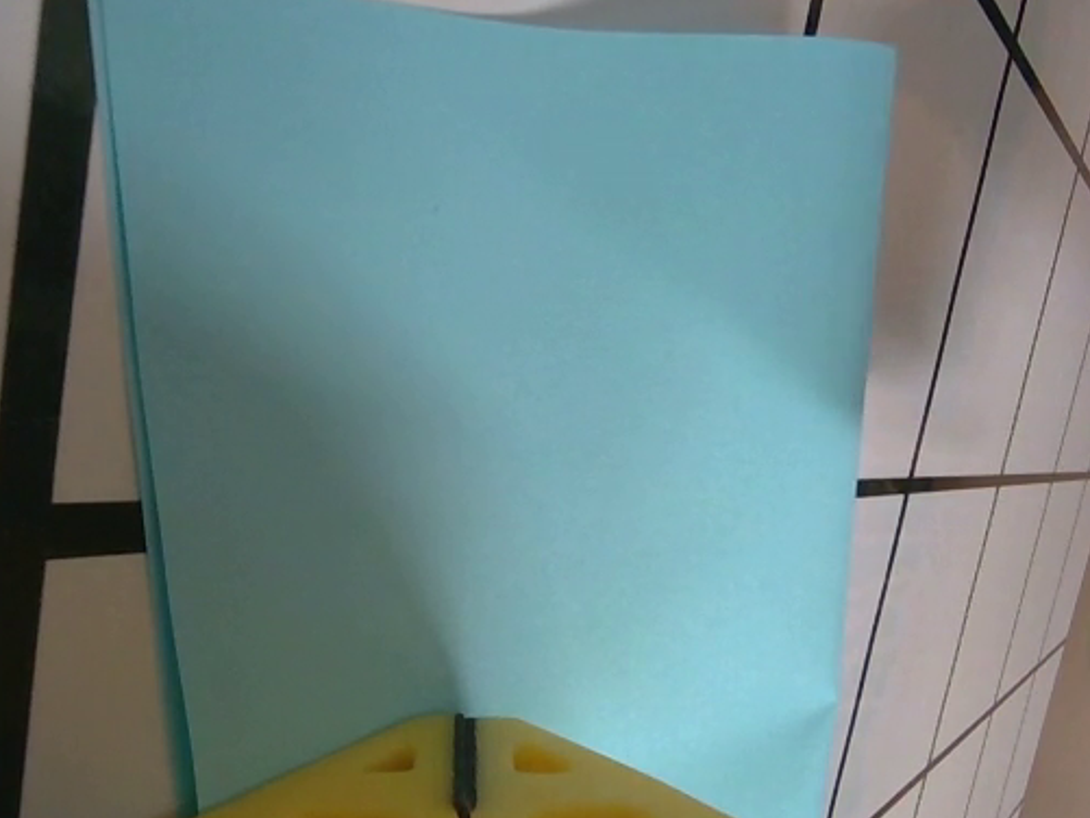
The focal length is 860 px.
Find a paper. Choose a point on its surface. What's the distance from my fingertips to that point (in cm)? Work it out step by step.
Where the fingertips would meet: pixel (463, 760), depth ~ 9.4 cm
Paper: pixel (501, 301), depth ~ 8.6 cm
Ahead = object depth - fingertip depth = 8.6 - 9.4 = -0.8 cm
Right of the fingertips ~ 0.4 cm
Down from the fingertips ~ -4.9 cm
Total distance = sqrt(ahead**2 + right**2 + down**2) = sqrt((-0.8)**2 + 0.4**2 + (-4.9)**2) = 5.0 cm
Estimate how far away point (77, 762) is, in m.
0.064
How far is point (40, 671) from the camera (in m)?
0.061
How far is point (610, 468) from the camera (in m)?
0.105
